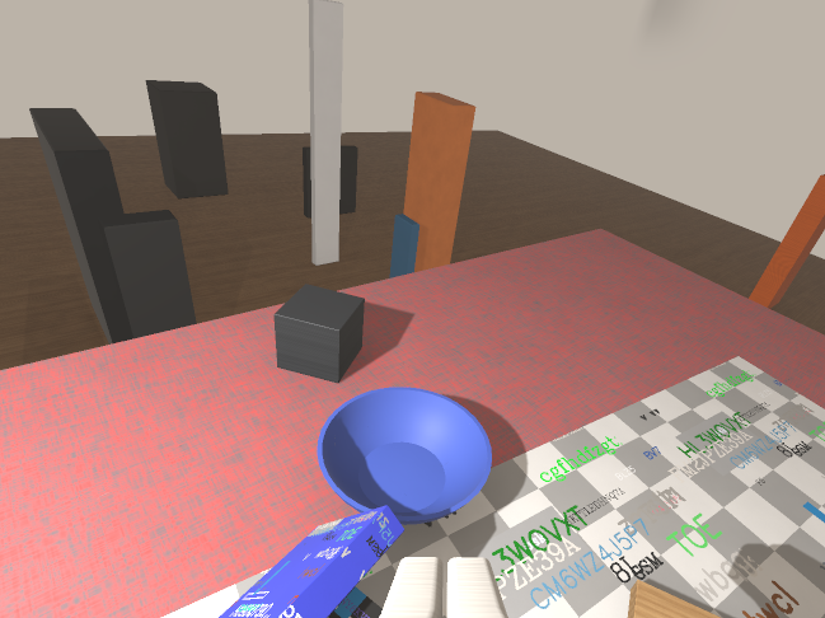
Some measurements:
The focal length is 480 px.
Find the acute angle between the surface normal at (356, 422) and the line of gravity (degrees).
About 56°.
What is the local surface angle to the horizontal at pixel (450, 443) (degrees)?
About 47°.
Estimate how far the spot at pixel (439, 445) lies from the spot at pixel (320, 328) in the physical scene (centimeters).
About 13.0 centimeters.
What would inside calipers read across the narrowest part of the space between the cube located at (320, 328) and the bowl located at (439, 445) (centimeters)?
About 5.4 centimeters.
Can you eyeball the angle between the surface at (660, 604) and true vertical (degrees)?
About 90°.
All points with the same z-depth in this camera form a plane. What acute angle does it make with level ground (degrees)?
About 58°.
